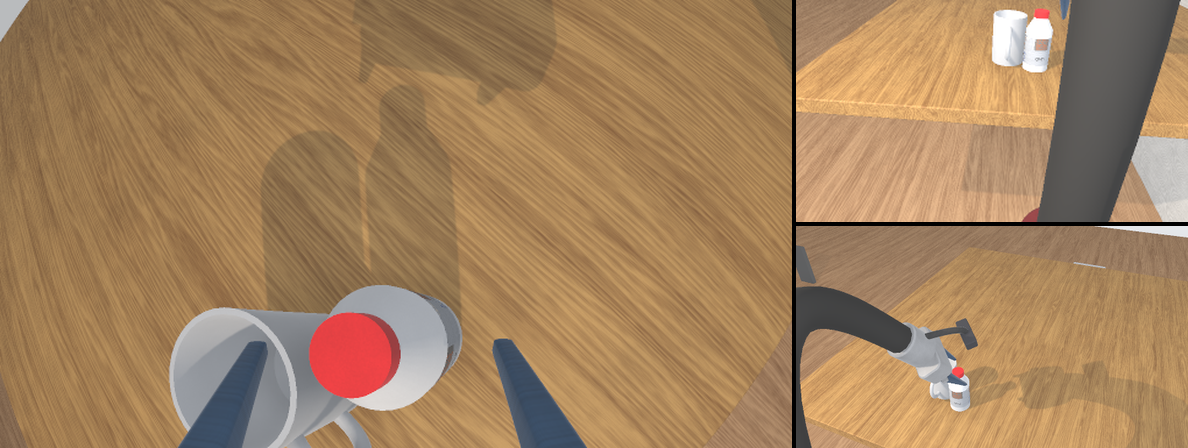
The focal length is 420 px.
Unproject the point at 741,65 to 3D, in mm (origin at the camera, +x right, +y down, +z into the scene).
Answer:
(269, -119, 232)

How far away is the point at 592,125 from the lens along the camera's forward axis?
0.837 feet

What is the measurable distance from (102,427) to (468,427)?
13.33 inches

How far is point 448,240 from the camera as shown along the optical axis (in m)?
0.263

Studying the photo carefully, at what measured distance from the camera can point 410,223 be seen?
0.892ft

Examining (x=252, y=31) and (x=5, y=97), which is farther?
(x=5, y=97)

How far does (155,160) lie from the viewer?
34.4 centimetres

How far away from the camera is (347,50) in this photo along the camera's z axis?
0.315 metres

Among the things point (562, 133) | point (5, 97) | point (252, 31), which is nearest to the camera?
point (562, 133)

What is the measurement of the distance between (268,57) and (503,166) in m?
0.220

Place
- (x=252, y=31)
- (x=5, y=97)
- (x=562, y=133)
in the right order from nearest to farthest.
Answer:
1. (x=562, y=133)
2. (x=252, y=31)
3. (x=5, y=97)

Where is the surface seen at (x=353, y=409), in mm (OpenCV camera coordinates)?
(-27, 121, 254)

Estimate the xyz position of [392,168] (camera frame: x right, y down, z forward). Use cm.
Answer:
(-0.2, -3.8, 28.3)

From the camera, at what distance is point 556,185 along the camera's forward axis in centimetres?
25.3

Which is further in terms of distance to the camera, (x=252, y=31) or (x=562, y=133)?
(x=252, y=31)

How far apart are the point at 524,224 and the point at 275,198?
177mm

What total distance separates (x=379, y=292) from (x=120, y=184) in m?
0.327

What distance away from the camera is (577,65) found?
0.266 meters

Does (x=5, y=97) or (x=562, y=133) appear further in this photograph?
(x=5, y=97)

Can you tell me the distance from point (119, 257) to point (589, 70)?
42.6 cm

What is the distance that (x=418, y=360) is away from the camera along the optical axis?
0.511 ft

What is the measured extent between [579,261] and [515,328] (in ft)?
0.186

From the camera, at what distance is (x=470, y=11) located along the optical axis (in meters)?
0.296
